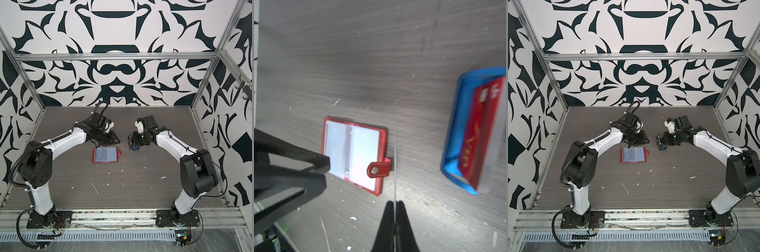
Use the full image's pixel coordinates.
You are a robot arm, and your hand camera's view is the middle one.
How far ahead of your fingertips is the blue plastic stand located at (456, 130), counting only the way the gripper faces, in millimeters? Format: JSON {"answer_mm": 85}
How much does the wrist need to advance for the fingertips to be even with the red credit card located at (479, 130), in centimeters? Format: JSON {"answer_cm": 4.6}
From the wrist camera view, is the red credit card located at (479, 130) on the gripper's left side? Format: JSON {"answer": false}
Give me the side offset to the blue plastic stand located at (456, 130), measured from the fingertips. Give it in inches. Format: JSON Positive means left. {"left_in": -2.5}
